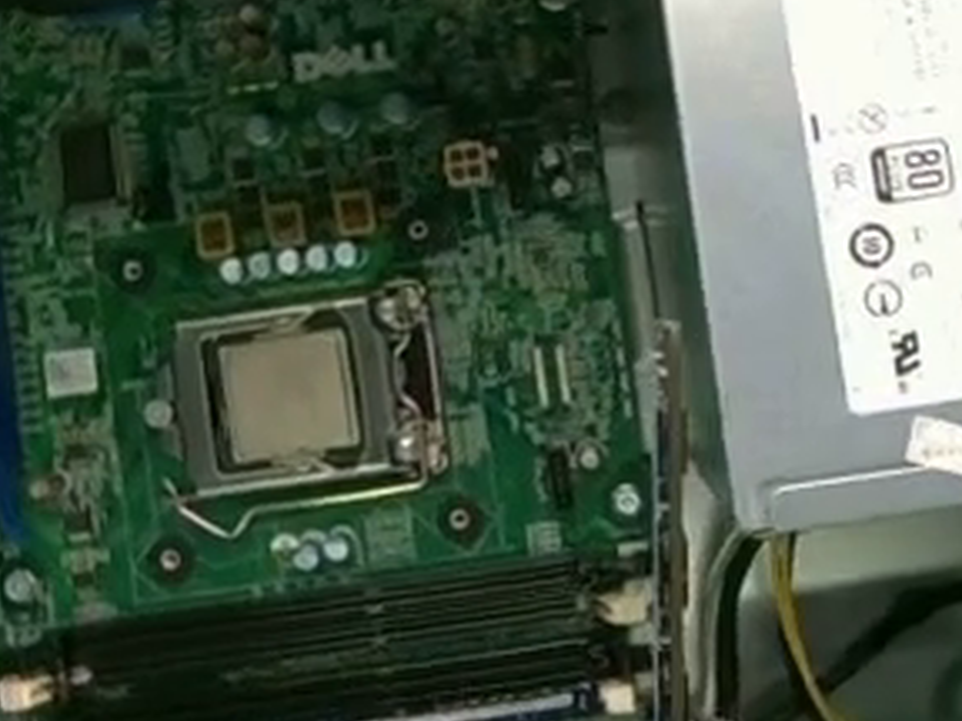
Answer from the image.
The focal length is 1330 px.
how wide the CPU socket at (305, 402) is? (Unit: millimetres) Roughly is fine. Answer: Looks like 67 mm.
Along the viewing direction, how far away is the CPU socket at (305, 402)? (Unit: millimetres) Roughly is fine. Answer: It's 335 mm away.
